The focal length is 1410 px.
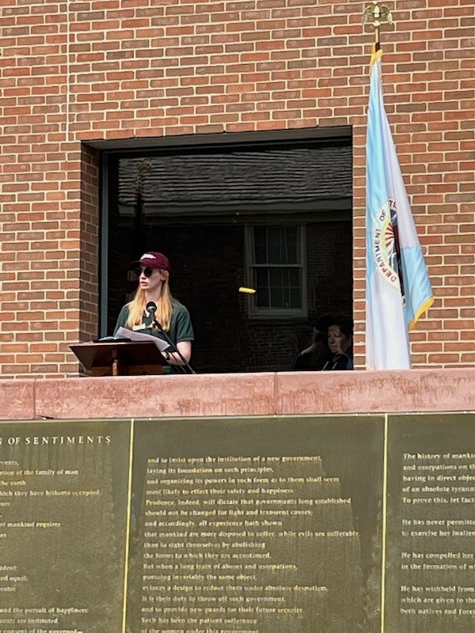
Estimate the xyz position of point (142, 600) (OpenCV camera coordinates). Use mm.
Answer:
(-502, 1511, 7469)

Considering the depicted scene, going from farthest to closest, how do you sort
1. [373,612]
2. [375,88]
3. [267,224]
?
[267,224], [375,88], [373,612]

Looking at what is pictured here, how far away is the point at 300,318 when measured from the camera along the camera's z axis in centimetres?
1062

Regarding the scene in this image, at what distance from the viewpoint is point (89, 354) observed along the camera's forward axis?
815 cm

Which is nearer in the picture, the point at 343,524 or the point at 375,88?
the point at 343,524

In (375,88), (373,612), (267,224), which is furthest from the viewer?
(267,224)

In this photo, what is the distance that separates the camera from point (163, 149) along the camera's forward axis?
11117 millimetres

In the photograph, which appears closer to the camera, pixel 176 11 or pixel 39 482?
pixel 39 482

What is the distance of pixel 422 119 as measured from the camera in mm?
10266

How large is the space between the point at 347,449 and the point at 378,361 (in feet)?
4.80

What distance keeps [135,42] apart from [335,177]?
1.85 meters

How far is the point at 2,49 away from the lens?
11016 millimetres

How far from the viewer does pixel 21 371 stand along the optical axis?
1064 cm

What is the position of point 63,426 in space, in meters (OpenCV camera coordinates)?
(-0.97, 0.62, 7.87)

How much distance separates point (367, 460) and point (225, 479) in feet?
2.53

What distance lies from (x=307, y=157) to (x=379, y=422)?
3.84m

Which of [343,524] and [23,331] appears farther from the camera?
[23,331]

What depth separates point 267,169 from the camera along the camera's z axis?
10.9 m

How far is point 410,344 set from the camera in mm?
9977

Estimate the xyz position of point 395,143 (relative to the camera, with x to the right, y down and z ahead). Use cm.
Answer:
(115, -126, 1023)

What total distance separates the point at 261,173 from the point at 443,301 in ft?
6.00

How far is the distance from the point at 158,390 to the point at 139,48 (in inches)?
151

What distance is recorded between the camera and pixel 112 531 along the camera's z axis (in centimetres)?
763
